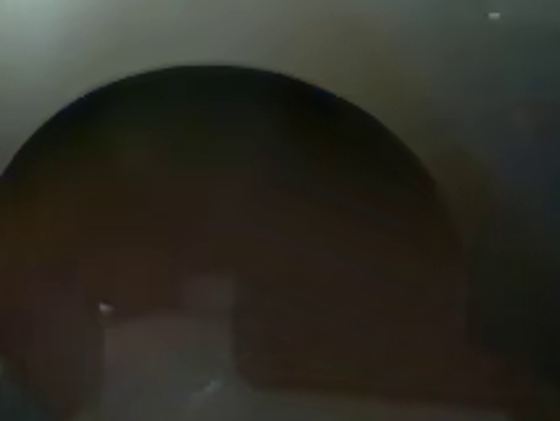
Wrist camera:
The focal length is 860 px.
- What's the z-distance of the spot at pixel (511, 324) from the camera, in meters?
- 0.083 meters
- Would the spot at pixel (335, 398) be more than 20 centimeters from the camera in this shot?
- No
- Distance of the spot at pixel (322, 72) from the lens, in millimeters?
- 71 millimeters
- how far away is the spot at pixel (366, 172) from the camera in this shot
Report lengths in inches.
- 3.0 inches
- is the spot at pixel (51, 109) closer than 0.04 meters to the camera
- No
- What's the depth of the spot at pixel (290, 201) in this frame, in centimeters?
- 7.6 centimeters
